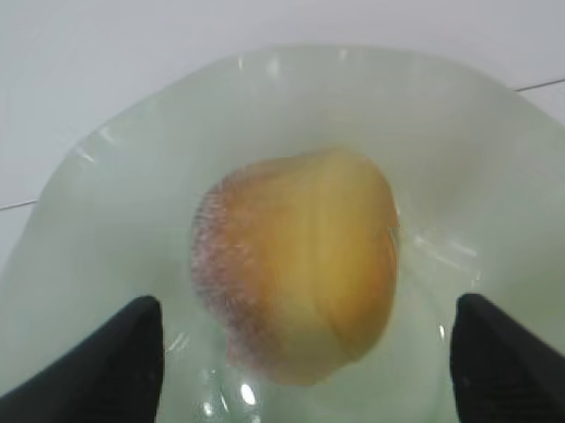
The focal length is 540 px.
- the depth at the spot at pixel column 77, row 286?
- Approx. 19 cm
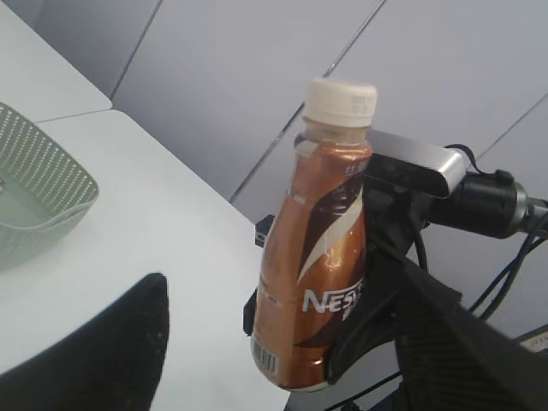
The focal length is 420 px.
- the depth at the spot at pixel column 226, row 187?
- Approx. 114 cm
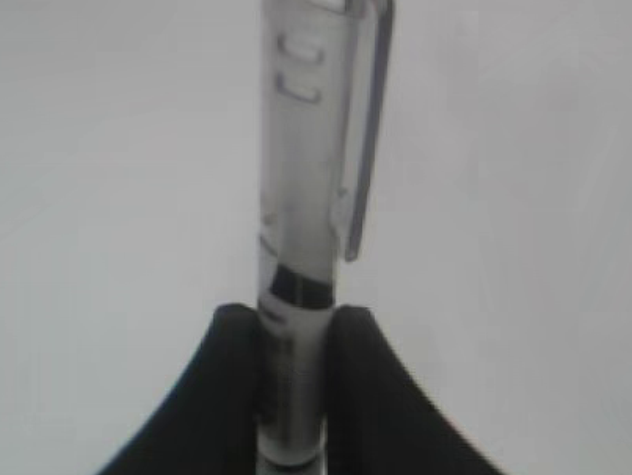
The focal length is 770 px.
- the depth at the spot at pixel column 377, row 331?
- Approx. 11 cm
